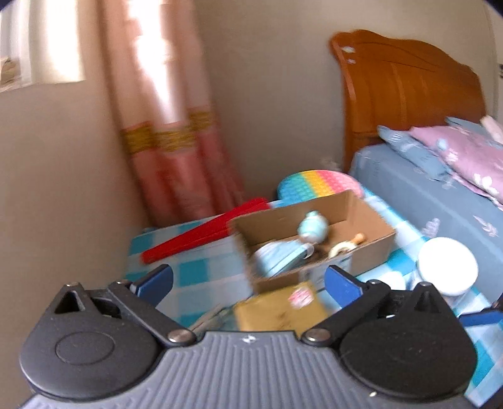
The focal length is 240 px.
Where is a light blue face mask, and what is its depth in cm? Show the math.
Location: (276, 257)
Opposite edges: (257, 264), (311, 244)
Span in the image = sqrt((311 - 257)**2 + (264 - 244)**2) = 58 px
Actual span ~ 8.3 cm
Depth = focal length * actual span / span in the image = 240 * 8.3 / 58 = 34.3 cm
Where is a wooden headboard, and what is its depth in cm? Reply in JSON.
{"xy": [399, 84], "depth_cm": 94.1}
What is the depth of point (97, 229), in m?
0.327
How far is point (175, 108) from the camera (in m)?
0.434
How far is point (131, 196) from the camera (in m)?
0.530
